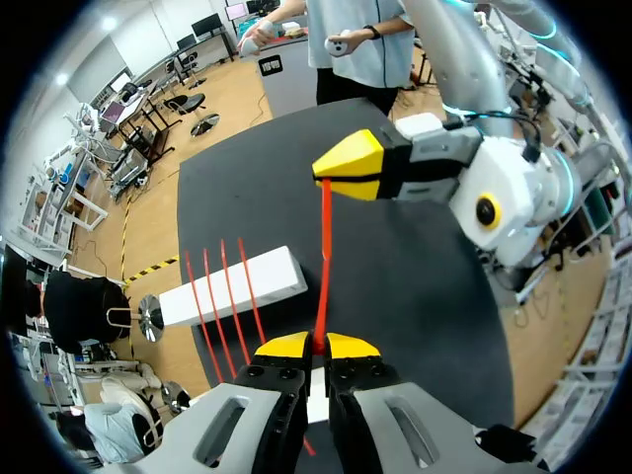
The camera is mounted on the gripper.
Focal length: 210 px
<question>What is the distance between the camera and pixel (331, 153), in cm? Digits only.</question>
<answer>13</answer>
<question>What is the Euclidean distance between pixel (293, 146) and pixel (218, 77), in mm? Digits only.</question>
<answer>3431</answer>
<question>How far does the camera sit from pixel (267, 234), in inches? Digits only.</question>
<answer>18</answer>
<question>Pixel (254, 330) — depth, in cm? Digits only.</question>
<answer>39</answer>
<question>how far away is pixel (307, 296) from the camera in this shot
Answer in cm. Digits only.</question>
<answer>40</answer>
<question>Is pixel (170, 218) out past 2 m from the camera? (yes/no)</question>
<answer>no</answer>
